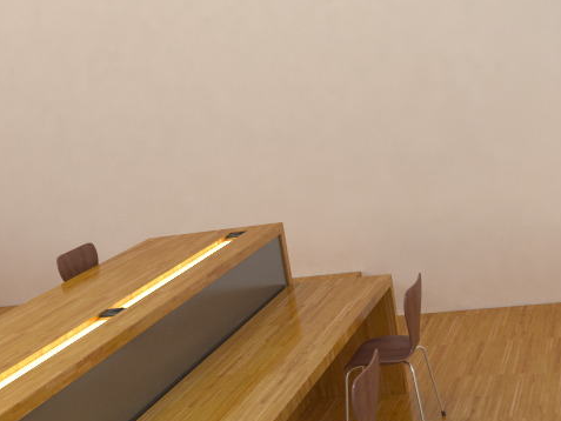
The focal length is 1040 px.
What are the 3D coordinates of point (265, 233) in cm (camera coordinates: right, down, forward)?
(-8, 11, 508)

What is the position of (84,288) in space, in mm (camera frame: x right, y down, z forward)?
(-845, 336, 4435)

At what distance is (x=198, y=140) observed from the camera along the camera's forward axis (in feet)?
22.7

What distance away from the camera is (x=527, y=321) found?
6120mm

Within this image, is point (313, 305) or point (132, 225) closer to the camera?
point (313, 305)

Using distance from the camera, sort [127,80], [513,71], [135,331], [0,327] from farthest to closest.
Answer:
1. [127,80]
2. [513,71]
3. [0,327]
4. [135,331]

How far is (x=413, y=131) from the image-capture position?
6492mm

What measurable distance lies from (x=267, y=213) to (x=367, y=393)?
11.5 ft

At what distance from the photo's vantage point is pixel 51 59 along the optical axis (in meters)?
7.11

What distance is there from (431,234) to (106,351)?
11.6 ft

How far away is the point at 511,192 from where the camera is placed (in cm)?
639

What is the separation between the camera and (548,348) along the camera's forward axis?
5.56m

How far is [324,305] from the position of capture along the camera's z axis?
475cm

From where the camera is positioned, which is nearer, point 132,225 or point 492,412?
point 492,412

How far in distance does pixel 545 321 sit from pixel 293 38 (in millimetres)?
2293

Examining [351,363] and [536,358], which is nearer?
[351,363]

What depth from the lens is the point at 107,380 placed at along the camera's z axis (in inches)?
134

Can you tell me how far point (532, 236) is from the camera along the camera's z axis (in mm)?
6405

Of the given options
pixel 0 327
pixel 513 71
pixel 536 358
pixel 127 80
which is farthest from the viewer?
pixel 127 80

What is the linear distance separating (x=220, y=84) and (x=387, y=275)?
2.20 metres

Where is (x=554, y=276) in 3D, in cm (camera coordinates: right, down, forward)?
(164, 41, 641)

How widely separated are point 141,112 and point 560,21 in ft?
8.79

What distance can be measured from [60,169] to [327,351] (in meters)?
3.76
